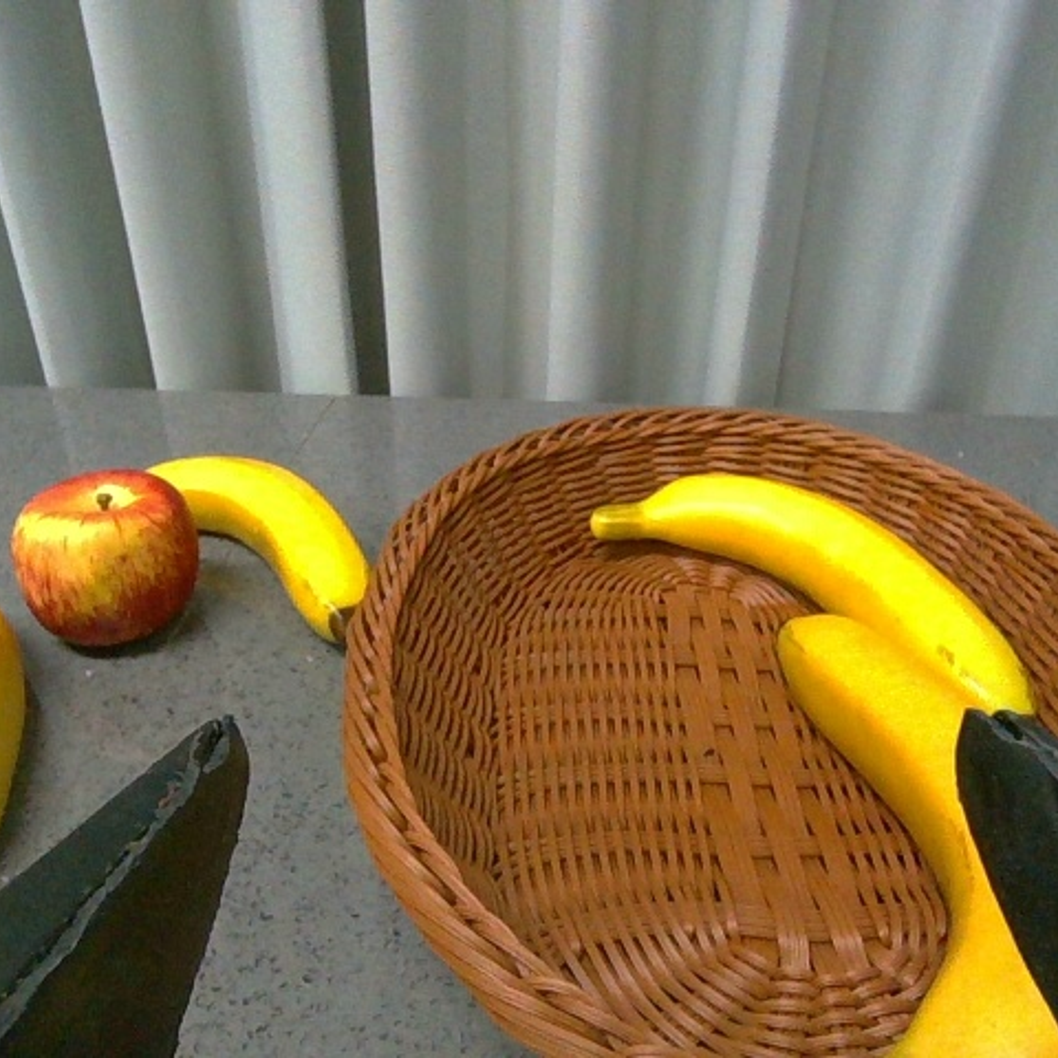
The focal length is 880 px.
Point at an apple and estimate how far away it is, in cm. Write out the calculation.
Pixel: (109, 538)
Edge pixels: (80, 474), (135, 639)
Size in pixels = √((135 − 80)² + (639 − 474)²) = 174 px
Physical size ≈ 7.3 cm
Distance = focal length × physical size ÷ size in pixels = 880 × 7.3 ÷ 174 = 36.9 cm
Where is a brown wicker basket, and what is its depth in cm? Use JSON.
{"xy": [622, 836], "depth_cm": 27.6}
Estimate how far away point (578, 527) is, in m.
0.414
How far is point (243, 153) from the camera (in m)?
0.602
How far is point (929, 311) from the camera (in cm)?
60.3
